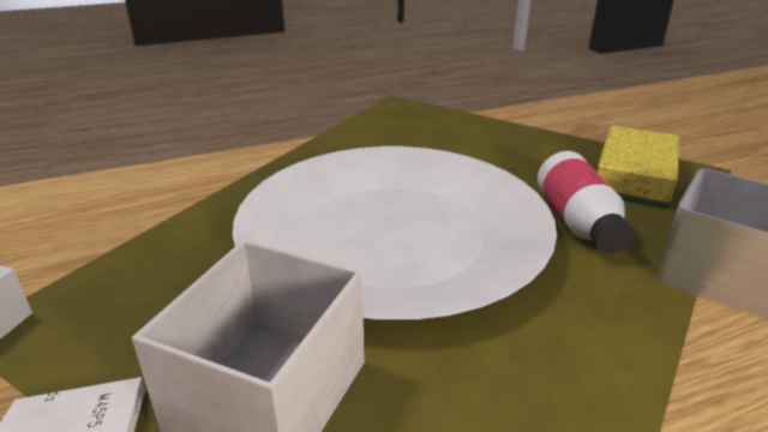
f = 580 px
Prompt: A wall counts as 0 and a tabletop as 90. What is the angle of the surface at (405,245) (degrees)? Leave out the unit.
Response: 90

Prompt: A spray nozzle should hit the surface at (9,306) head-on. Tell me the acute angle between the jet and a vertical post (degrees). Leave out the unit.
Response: 90

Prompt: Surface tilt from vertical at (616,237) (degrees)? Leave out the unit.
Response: 0

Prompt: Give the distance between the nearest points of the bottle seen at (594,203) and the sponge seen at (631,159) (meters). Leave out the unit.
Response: 0.011

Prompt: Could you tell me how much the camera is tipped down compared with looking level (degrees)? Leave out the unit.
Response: 32

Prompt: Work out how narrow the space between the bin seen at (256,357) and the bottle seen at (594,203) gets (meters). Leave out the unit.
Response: 0.212

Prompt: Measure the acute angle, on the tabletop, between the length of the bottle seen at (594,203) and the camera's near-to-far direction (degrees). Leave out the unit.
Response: 7

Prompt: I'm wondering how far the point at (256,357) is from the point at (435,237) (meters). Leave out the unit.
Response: 0.189

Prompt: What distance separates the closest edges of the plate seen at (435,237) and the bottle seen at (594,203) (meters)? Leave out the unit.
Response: 0.010

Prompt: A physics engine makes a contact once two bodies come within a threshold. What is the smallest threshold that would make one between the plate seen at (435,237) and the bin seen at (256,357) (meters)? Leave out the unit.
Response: 0.011

